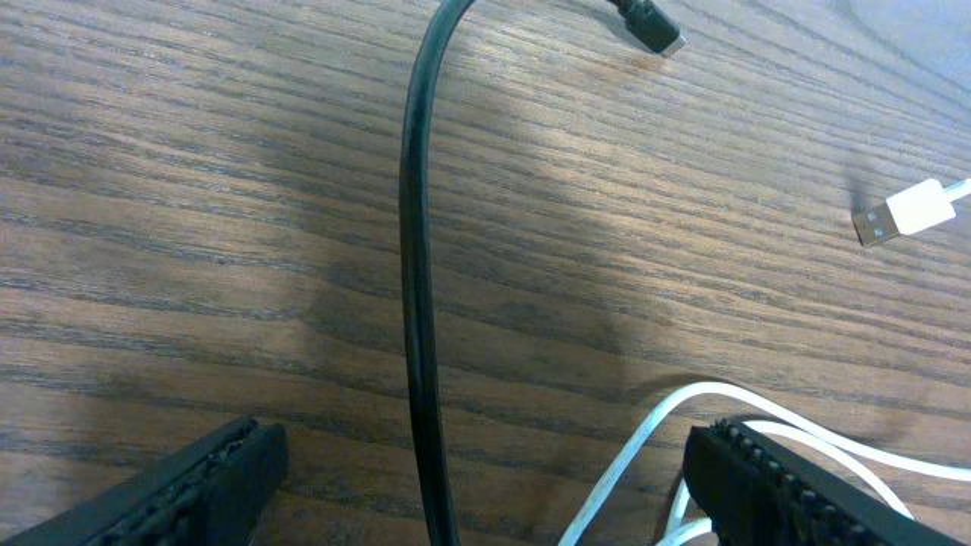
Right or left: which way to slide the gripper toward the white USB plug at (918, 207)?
right

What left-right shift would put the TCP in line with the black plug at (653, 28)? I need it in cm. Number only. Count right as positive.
5.8

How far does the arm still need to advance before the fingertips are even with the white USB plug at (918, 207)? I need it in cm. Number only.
9.0

